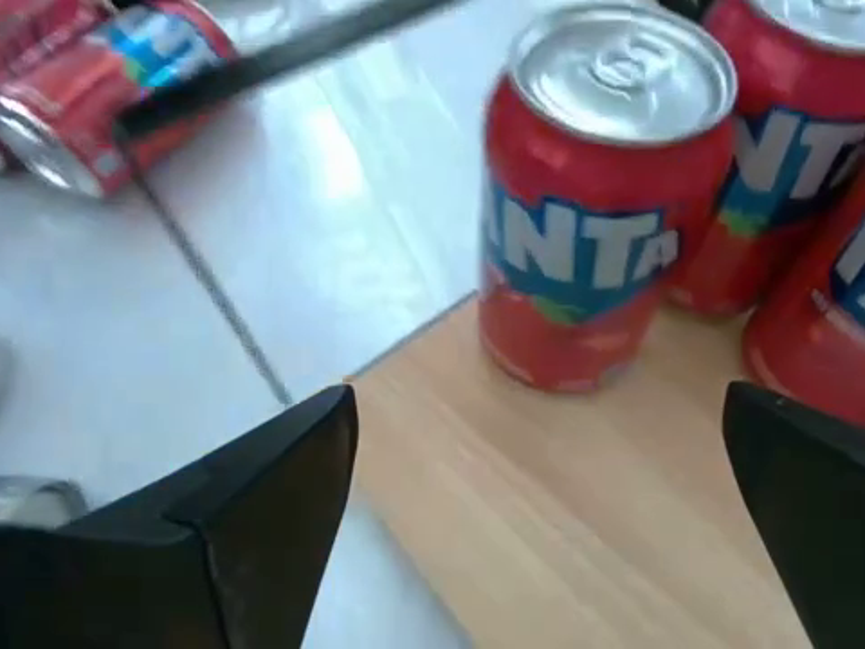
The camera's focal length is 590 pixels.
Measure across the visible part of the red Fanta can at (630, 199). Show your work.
Actual size ≈ 5.9 cm
Endpoints: (484, 189), (711, 206)
Size in the image = √((711 - 484)² + (206 - 189)²) = 228 px
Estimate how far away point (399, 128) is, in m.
0.375
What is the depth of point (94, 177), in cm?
30.0
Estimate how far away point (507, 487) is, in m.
0.210
